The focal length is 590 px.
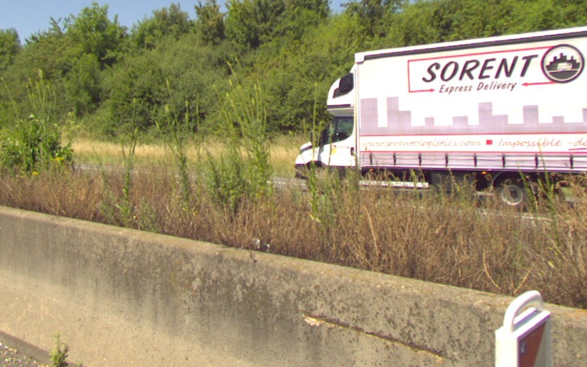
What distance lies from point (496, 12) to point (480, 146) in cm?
1602

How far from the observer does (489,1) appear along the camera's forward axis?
27.9 m

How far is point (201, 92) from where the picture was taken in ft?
110

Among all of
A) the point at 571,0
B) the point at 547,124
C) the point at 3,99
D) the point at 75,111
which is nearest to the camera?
the point at 547,124

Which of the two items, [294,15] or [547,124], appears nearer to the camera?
[547,124]

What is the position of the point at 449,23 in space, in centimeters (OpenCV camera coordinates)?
(719, -720, 2783)

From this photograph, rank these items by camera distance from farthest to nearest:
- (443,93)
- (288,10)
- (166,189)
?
(288,10)
(443,93)
(166,189)

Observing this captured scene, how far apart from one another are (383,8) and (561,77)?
1847 centimetres

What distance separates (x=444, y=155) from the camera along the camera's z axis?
560 inches

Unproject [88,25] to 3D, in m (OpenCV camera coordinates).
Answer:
(-16.55, -12.31, 45.54)

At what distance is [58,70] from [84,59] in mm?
2253

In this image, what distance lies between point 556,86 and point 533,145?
1278mm

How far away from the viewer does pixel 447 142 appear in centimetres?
1418

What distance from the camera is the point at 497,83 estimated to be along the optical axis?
530 inches

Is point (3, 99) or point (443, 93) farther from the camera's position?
point (3, 99)

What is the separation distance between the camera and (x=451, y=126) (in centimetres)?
1409

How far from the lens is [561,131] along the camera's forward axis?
42.1 feet

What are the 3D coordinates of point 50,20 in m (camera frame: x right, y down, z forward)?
(-20.74, -13.38, 47.66)

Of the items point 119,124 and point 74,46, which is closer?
point 119,124

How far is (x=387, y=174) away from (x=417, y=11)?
25069 millimetres

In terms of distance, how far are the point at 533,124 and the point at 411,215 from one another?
335 centimetres

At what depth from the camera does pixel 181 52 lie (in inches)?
1459

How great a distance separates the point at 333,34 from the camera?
99.7ft
